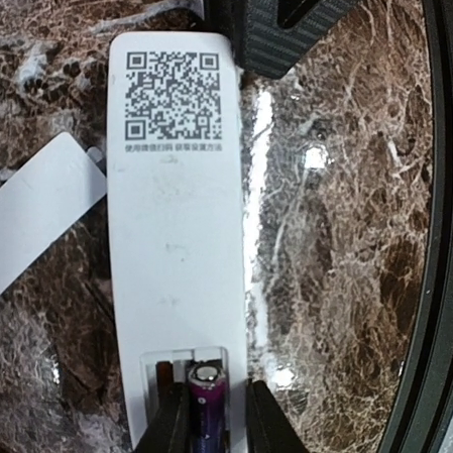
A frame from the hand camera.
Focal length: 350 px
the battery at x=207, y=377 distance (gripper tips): 0.013 m
